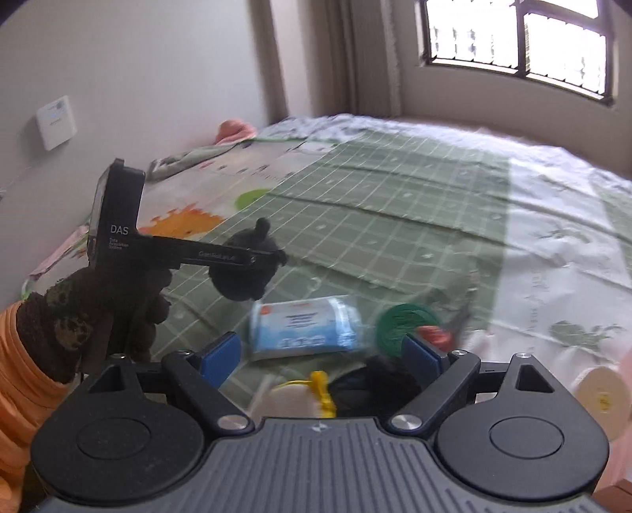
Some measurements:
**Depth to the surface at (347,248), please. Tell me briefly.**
Roughly 48.5 cm from the viewpoint.

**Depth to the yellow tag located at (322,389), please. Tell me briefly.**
Roughly 23.5 cm from the viewpoint.

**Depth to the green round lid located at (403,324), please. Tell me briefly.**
Roughly 26.7 cm from the viewpoint.

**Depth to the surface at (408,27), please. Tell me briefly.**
Roughly 141.8 cm from the viewpoint.

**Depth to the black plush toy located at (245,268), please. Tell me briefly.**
Roughly 28.7 cm from the viewpoint.

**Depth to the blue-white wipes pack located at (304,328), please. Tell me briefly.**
Roughly 35.4 cm from the viewpoint.

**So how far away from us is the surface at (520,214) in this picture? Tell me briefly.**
Somewhere near 51.8 cm.

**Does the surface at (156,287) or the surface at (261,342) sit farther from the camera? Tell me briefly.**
My answer is the surface at (261,342).

